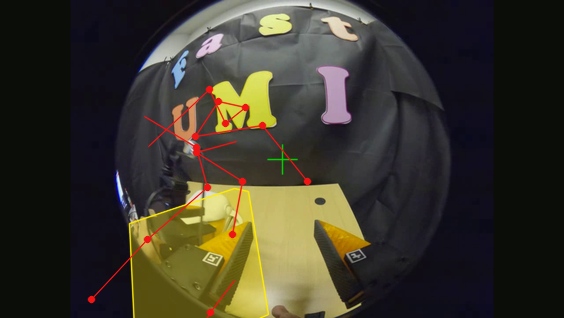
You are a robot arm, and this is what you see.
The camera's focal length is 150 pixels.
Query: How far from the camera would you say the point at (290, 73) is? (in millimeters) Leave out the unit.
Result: 516
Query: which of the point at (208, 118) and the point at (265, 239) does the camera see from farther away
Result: point at (208, 118)
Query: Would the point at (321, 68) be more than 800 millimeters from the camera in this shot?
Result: No
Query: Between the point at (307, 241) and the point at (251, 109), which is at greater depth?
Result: point at (251, 109)
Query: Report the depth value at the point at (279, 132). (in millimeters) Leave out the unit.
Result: 657
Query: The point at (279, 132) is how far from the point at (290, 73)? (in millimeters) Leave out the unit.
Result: 326
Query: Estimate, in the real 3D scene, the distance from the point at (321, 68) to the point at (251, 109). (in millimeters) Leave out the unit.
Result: 403
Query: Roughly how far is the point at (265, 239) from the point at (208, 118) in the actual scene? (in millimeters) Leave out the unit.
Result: 740
